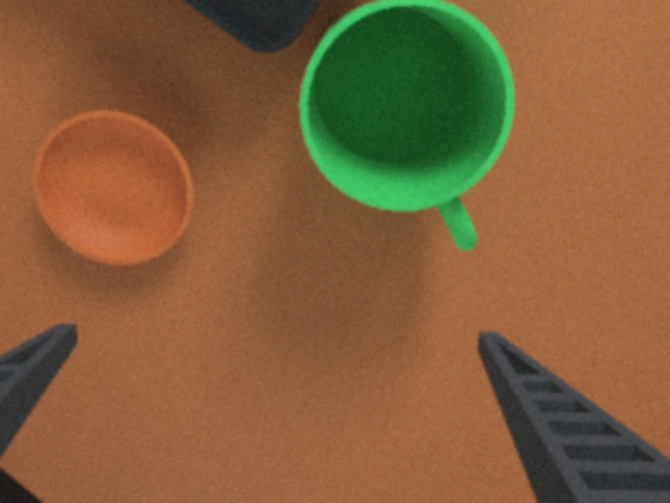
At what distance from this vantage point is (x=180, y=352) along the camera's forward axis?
0.362 metres

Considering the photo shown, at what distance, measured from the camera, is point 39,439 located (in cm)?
38.5

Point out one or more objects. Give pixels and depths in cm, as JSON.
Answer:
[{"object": "bowl", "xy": [113, 186], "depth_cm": 31.9}, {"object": "mug", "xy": [409, 106], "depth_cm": 30.4}]

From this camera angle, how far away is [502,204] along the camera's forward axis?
32.7 cm

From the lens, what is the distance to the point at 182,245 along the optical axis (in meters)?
0.336

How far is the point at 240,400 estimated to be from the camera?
14.71 inches

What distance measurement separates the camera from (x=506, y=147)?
31.6cm

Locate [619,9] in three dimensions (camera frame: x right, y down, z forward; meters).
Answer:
(0.137, -0.117, 0.291)

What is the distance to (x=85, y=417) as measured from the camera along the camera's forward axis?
1.242 ft

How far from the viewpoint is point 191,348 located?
360 mm
